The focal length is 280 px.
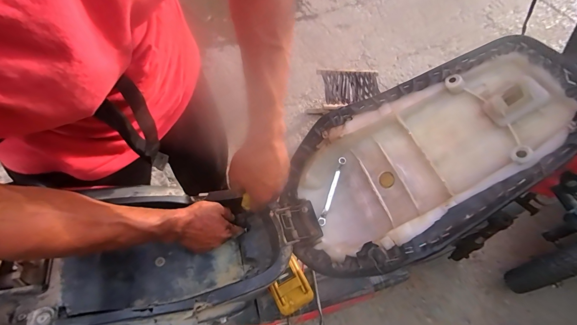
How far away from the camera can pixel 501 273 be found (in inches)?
46.69

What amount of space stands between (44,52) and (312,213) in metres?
0.46

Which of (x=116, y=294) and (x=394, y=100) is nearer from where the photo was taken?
(x=116, y=294)

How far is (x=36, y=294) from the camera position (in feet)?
1.30

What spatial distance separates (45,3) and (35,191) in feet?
0.78

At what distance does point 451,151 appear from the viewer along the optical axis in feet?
1.53

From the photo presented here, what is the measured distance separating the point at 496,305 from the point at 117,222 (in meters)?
1.38

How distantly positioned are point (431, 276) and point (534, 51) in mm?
1042

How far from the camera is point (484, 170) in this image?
0.41 metres

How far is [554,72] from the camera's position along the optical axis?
387 millimetres

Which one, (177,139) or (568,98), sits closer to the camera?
(568,98)

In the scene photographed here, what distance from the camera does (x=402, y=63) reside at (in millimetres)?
2045

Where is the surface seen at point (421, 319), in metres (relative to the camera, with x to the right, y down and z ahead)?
(0.512, 0.605, 1.091)

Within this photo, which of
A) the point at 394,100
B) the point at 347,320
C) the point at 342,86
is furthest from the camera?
the point at 342,86

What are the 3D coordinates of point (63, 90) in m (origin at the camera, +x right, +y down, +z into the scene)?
(-0.189, -0.061, 0.238)

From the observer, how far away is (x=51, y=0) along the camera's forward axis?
0.610ft

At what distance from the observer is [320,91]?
5.764 feet

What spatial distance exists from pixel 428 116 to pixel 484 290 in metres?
1.05

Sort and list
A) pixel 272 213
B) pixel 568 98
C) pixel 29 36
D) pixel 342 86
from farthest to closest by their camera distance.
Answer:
pixel 342 86 → pixel 272 213 → pixel 568 98 → pixel 29 36

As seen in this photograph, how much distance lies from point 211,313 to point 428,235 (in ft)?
1.18

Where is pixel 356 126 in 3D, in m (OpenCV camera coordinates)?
(0.122, -0.065, 0.511)

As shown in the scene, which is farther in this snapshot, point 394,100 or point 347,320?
point 347,320

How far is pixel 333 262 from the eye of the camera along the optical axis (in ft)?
1.56
